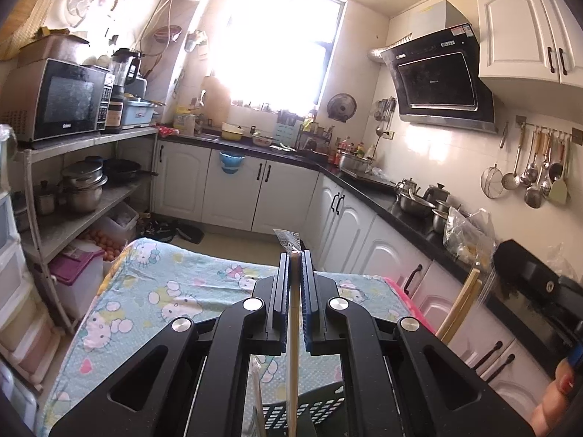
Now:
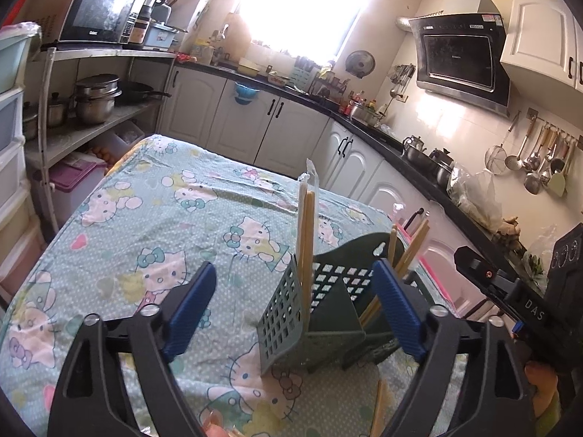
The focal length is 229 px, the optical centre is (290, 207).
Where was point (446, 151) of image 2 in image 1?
[440, 185]
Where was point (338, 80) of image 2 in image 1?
[323, 129]
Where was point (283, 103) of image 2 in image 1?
[270, 166]
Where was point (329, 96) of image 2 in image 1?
[316, 148]
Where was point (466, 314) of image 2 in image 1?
[474, 366]
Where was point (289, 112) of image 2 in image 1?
[278, 173]
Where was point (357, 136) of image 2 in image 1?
[347, 191]
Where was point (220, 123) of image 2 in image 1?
[212, 194]
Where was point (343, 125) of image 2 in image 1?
[332, 180]
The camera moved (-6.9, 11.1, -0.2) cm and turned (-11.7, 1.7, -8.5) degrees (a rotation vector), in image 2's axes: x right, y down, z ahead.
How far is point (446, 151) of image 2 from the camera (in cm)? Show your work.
Match in image 1: (440, 185)
Lens distortion: too large to triangulate
Estimated depth ≈ 109.0 cm
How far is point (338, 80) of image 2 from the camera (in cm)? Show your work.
Match in image 1: (323, 129)
Lens distortion: too large to triangulate
Estimated depth ≈ 191.4 cm
